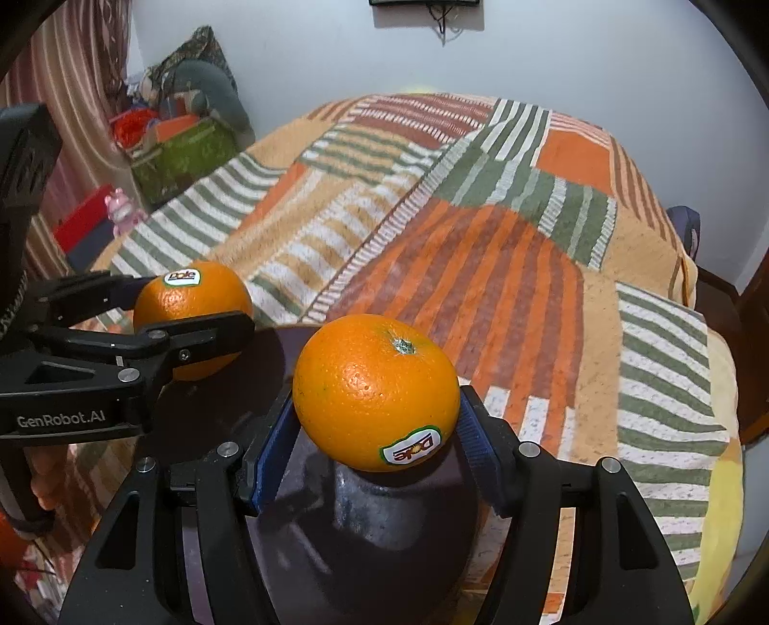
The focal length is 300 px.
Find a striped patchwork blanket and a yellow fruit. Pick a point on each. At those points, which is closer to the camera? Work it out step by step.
Striped patchwork blanket: pixel (503, 226), depth ~ 23.7 cm
Yellow fruit: pixel (375, 387), depth ~ 8.4 cm
Depths: 8.4 < 23.7
Answer: yellow fruit
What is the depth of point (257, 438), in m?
0.078
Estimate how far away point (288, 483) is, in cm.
13.1
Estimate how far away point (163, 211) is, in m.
0.271
